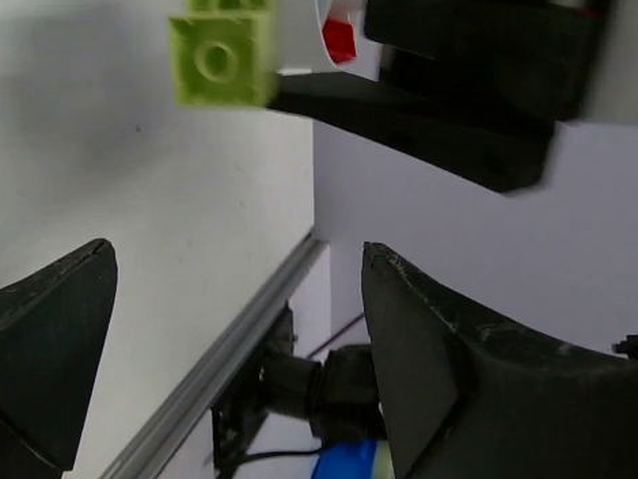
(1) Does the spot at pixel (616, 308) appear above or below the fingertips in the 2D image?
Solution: below
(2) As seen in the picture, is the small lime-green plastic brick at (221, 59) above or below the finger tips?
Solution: above
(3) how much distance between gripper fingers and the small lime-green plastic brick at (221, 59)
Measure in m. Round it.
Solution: 0.08m
